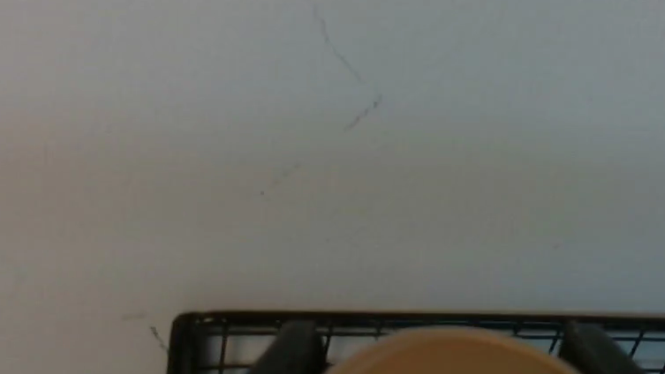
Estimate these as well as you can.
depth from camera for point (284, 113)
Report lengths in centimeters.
17cm

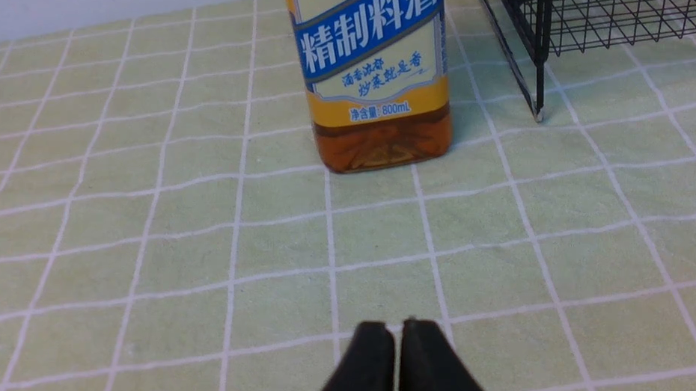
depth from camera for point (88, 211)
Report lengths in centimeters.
38cm

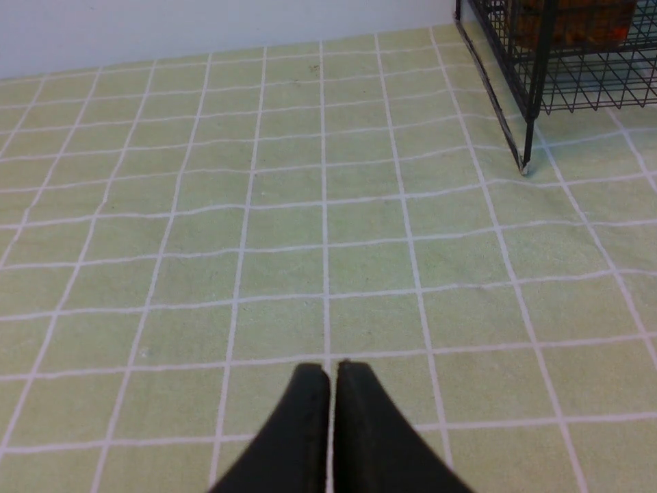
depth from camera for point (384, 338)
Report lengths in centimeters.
30cm

